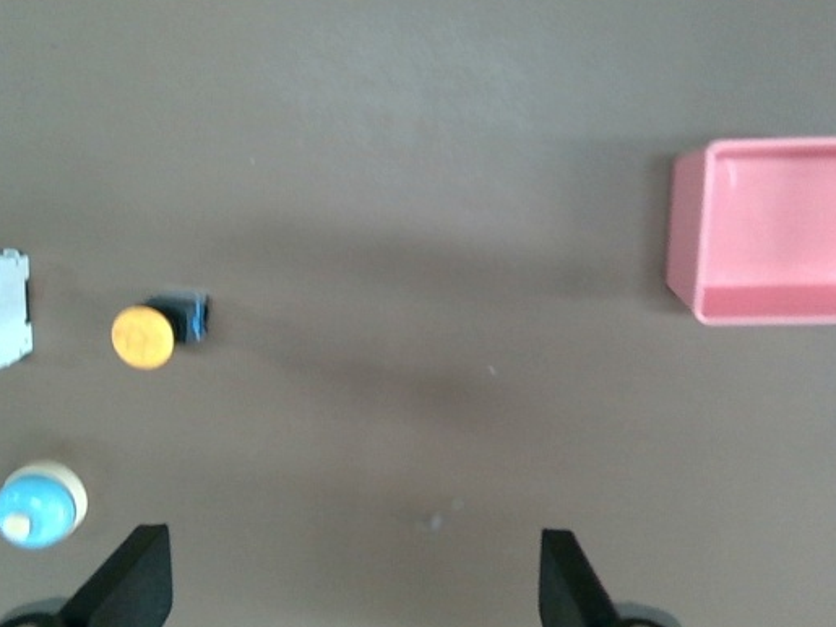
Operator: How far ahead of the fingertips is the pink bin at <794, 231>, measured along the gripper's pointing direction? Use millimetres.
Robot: I'd say 281 millimetres.
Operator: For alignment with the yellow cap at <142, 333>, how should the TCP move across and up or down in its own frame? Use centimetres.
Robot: Move 15.1 centimetres to the left and 2.2 centimetres up.
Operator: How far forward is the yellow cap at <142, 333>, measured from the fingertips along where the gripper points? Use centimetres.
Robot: About 23.5 centimetres.
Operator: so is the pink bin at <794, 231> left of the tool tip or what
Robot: No
